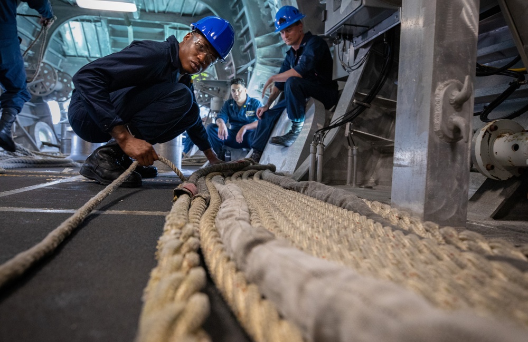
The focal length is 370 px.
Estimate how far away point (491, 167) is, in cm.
164.1
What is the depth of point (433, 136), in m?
1.296
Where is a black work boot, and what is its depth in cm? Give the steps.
Position in the image: (108, 167)
Endpoints: (86, 158), (141, 180)
Apparent size = √((141 − 86)² + (180 − 158)²) = 59 px
Actual size ≈ 33.8 cm
Depth = focal length × actual size ÷ apparent size = 370 × 33.8 ÷ 59 = 212.0 cm
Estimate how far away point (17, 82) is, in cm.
330.3
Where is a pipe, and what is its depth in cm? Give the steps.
Position in the image: (355, 165)
Endpoints: (354, 187), (355, 146)
Apparent size = √((355 − 354)² + (187 − 146)²) = 41 px
Actual size ≈ 29.2 cm
Depth = focal length × actual size ÷ apparent size = 370 × 29.2 ÷ 41 = 263.5 cm
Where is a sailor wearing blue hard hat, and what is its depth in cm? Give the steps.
Position in the image: (144, 100)
Endpoints: (79, 171), (225, 21)
Apparent size = √((225 − 79)² + (171 − 21)²) = 209 px
Actual size ≈ 117.7 cm
Depth = focal length × actual size ÷ apparent size = 370 × 117.7 ÷ 209 = 208.4 cm
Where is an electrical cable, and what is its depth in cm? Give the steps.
Position in the image: (371, 93)
Endpoints: (317, 142), (393, 34)
Apparent size = √((393 − 317)² + (142 − 34)²) = 132 px
Actual size ≈ 88.2 cm
Depth = focal length × actual size ÷ apparent size = 370 × 88.2 ÷ 132 = 247.2 cm
